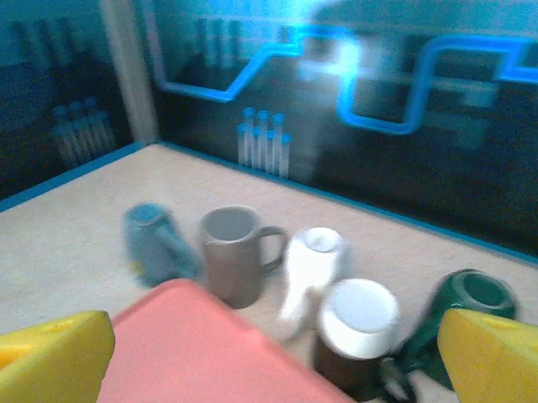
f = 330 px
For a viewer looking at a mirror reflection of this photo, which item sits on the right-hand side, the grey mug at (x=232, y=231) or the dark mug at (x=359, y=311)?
the grey mug
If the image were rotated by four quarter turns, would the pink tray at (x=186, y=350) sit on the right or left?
left
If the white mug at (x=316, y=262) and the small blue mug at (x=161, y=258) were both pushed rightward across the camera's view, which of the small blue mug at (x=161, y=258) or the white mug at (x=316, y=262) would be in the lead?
the white mug
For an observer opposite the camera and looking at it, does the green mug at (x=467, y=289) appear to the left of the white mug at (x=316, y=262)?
yes
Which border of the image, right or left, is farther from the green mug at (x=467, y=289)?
left
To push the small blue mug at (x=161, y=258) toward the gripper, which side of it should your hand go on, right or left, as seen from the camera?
left
